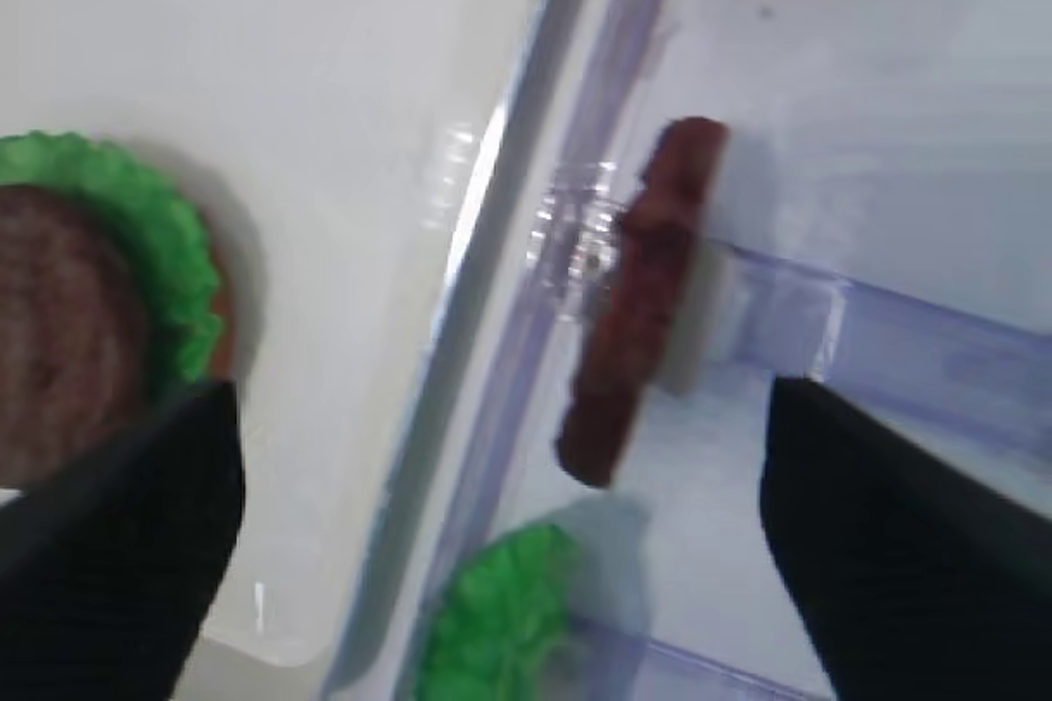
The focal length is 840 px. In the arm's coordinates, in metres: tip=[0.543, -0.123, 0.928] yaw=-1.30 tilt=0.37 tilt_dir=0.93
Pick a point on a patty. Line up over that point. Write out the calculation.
Patty: at (47, 328)
Going straight down, the gripper lands at: (603, 303)
Gap right in the image ≈ -0.155 m
Gap up in the image ≈ -0.007 m
Image right, in the arm's axes = (cos(yaw), sin(yaw)) = (cos(-1.30), sin(-1.30)) = (0.267, -0.964)
Image up, in the arm's axes = (-sin(yaw), cos(yaw)) = (0.964, 0.267)
Move = gap right × image right + gap up × image up = -0.155 × (0.267, -0.964) + (-0.007) × (0.964, 0.267) = (-0.048, 0.148) m
New position = tip + move = (0.543, -0.123) + (-0.048, 0.148) = (0.495, 0.025) m
Distance to move = √((-0.048)² + 0.148²) = 0.156 m
Lined up before the move (within 0.02 m)? 0.156 ≥ 0.02, so no
